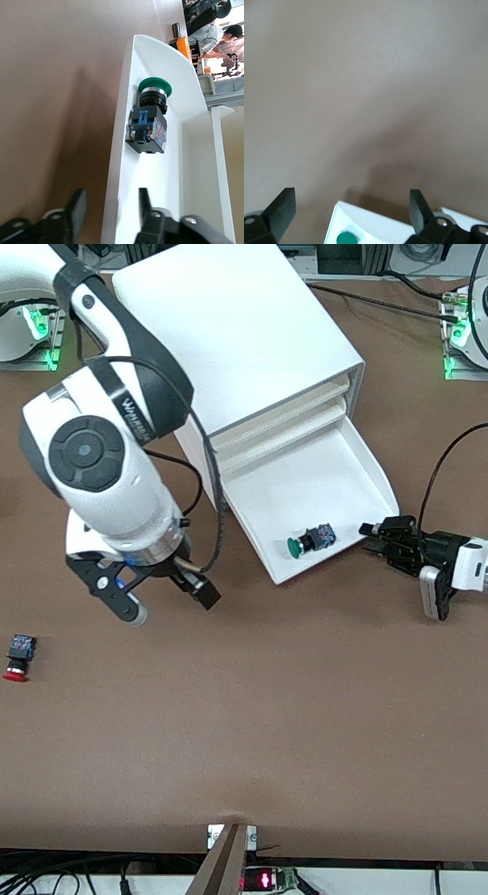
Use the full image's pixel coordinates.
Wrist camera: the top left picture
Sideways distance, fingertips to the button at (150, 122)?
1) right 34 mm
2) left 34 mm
1
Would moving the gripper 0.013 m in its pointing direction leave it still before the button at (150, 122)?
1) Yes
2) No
1
